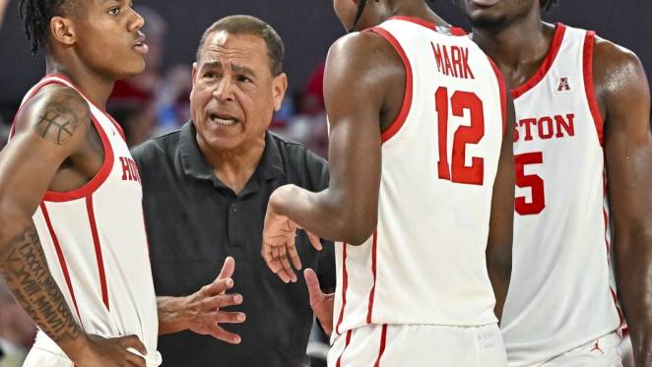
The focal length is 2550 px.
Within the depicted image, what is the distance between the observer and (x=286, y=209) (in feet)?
23.2

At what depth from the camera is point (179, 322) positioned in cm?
826

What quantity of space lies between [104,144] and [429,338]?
3.66 ft

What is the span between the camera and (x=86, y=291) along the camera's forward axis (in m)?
7.22

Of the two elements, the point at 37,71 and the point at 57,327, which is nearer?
the point at 57,327

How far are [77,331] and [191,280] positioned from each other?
203 centimetres

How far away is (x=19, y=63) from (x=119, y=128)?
8159 mm

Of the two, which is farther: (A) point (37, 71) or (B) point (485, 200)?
(A) point (37, 71)

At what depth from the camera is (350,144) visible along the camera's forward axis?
6668 millimetres

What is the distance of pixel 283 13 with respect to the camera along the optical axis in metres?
16.9

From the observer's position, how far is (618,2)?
18.0 m

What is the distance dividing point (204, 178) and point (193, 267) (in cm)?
35

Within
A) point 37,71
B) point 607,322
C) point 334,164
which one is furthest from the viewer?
point 37,71

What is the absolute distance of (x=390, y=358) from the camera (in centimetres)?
686

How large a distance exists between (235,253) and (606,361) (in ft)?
5.59

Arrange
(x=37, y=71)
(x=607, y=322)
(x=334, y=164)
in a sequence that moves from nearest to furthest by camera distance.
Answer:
1. (x=334, y=164)
2. (x=607, y=322)
3. (x=37, y=71)

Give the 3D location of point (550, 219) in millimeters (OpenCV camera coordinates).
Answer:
(711, 116, 8092)

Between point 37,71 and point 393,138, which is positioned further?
point 37,71

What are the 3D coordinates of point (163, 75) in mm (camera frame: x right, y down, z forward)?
(-1037, -689, 16238)

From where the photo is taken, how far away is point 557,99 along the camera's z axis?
8.23m

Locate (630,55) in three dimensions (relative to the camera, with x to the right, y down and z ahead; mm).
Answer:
(975, -409, 8154)

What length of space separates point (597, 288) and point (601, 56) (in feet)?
2.53

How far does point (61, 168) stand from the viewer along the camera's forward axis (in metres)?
7.15
